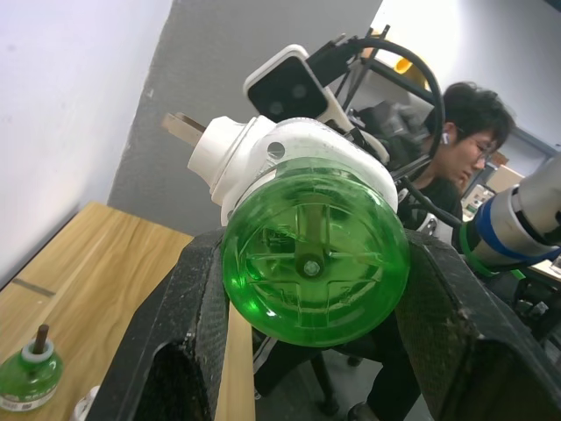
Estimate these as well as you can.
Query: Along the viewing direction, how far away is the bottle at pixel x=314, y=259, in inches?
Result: 3.2 in
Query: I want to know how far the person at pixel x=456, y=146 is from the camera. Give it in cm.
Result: 91.1 cm
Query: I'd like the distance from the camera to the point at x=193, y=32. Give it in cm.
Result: 63.9 cm
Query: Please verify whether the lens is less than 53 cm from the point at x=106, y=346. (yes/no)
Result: Yes
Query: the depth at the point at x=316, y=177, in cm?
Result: 7.9 cm
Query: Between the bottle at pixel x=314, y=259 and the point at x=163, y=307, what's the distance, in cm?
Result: 3.5 cm
